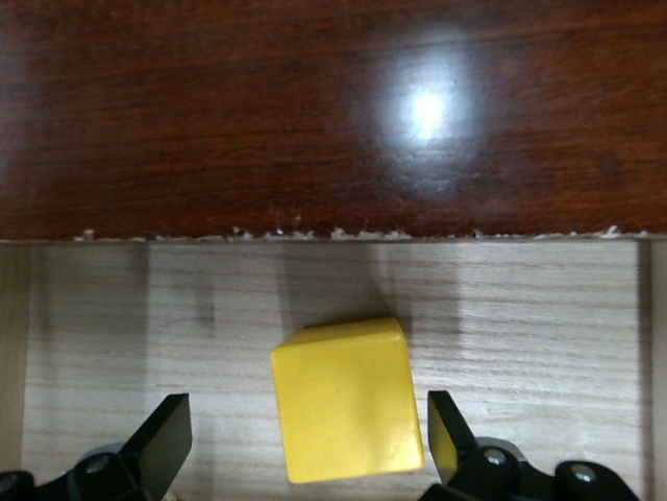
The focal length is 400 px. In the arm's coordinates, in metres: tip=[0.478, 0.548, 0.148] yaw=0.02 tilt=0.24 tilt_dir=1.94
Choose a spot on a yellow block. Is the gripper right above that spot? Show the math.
Yellow block: at (347, 399)
Going straight down, the gripper lands at: (309, 399)
Gap right in the image ≈ 0.016 m
Gap up in the image ≈ 0.005 m
Image right, in the arm's axes = (cos(yaw), sin(yaw)) = (cos(0.02), sin(0.02)) = (1.000, 0.020)
Image up, in the arm's axes = (-sin(yaw), cos(yaw)) = (-0.020, 1.000)
Move = gap right * image right + gap up * image up = 0.016 * (1.000, 0.020) + 0.005 * (-0.020, 1.000) = (0.016, 0.005) m
Goal = tip + move = (0.478, 0.548) + (0.016, 0.005) = (0.494, 0.553) m
Length of the move = sqrt(0.016^2 + 0.005^2) = 0.017 m
Lined up (within 0.02 m)? 0.017 < 0.02, so yes
